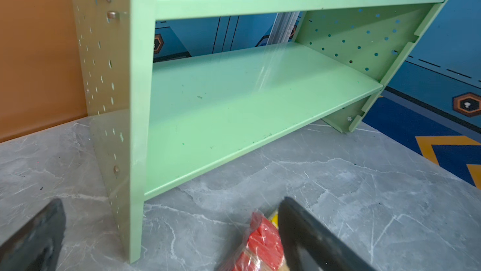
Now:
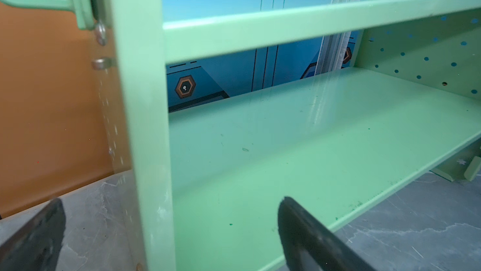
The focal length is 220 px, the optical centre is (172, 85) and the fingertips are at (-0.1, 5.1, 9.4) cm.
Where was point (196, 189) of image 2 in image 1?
[160, 122]
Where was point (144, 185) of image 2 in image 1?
[136, 111]
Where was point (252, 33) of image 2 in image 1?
[220, 7]
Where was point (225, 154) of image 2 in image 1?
[184, 100]
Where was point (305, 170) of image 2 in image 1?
[240, 114]
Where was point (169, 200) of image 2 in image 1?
[147, 126]
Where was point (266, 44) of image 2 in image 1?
[229, 14]
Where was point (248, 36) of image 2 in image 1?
[216, 9]
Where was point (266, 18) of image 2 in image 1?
out of view
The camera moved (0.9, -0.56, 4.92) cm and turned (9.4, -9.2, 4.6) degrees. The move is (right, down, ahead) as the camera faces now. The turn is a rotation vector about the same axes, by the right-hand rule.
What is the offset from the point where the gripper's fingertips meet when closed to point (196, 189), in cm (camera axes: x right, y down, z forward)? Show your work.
Same point in image 1: (160, 122)
Lens distortion: small, but non-square pixels can throw off triangulation
Estimated depth ~ 19.6 cm
Right of the camera ~ 2.1 cm
Down from the camera ~ 8.8 cm
Offset = (right, down, depth) - fingertips = (2.1, 8.8, 19.6) - (-0.1, 5.1, 9.4) = (2.2, 3.7, 10.2) cm
Would closing now pinch that exact spot? no
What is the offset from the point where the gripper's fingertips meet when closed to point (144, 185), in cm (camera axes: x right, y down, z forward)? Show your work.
Same point in image 1: (136, 111)
Lens distortion: small, but non-square pixels can throw off triangulation
Estimated depth ~ 8.1 cm
Right of the camera ~ -1.0 cm
Down from the camera ~ 3.5 cm
Offset = (right, down, depth) - fingertips = (-1.0, 3.5, 8.1) - (-0.1, 5.1, 9.4) = (-0.9, -1.6, -1.3) cm
Would closing now pinch that exact spot? no
